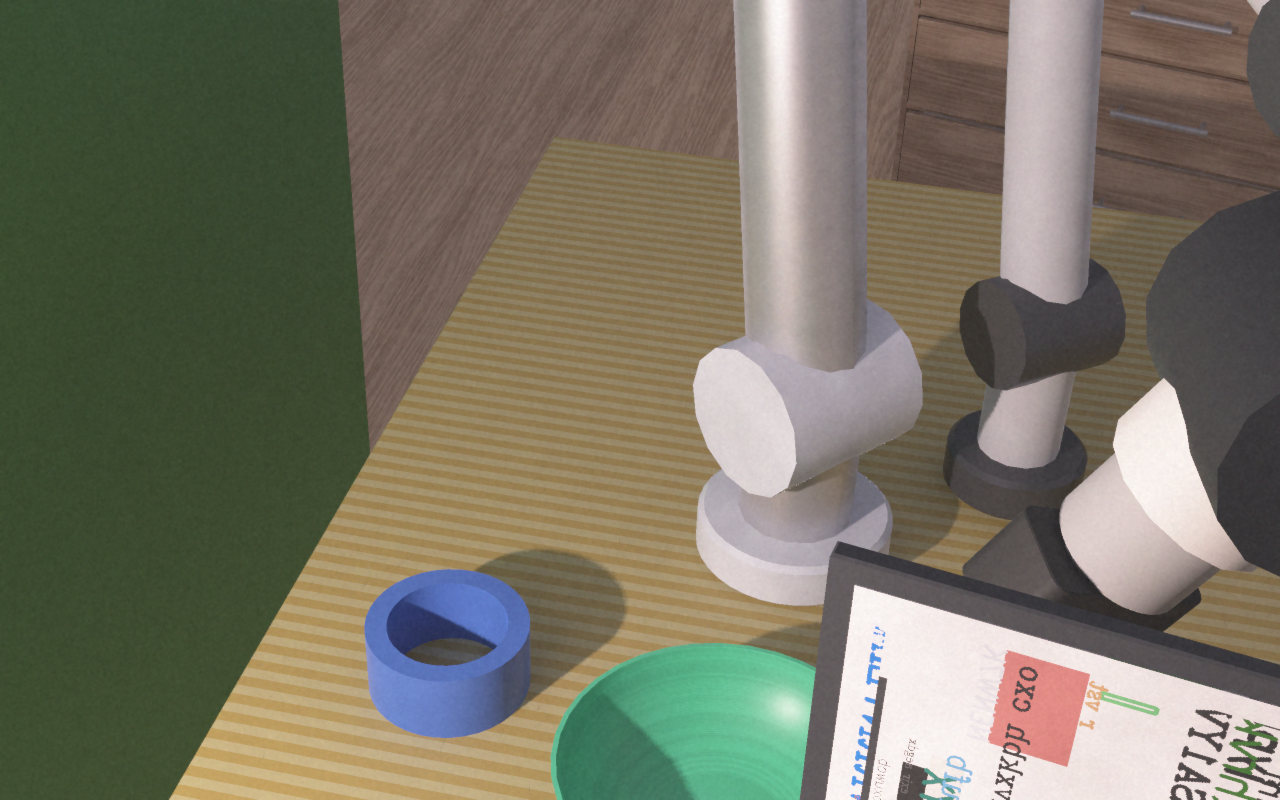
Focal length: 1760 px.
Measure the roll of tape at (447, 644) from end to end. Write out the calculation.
Actual size ~ 11.2 cm
Edge pixels: (447, 569), (447, 737)
Size in the image = 737 - 569 = 168 px
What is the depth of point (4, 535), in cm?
125.0
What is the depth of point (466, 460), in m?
1.316
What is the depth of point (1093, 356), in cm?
122.2
